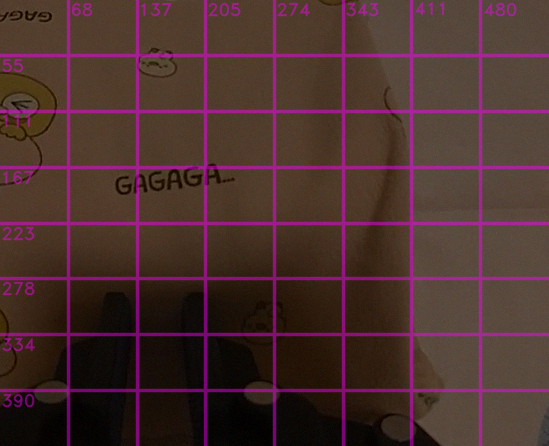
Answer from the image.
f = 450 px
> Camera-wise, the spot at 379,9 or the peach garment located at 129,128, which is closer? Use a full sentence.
Between the peach garment located at 129,128 and the spot at 379,9, the nearer to the camera turns out to be the peach garment located at 129,128.
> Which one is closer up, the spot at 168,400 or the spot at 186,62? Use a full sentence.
Of the two, the spot at 168,400 and the spot at 186,62, the one nearest the camera is the spot at 168,400.
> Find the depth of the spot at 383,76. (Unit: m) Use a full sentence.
The spot at 383,76 lies at roughly 0.122 m from the camera.
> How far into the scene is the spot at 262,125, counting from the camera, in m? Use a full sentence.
The depth of the spot at 262,125 is 0.123 m.
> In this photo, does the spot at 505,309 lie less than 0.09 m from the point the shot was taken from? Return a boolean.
False
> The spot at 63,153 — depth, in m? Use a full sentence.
Seen from the camera, the spot at 63,153 lies at a depth of 0.112 m.
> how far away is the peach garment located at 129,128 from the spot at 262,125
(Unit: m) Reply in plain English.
Straight-line distance, the spot at 262,125 to the peach garment located at 129,128: 0.038 m.
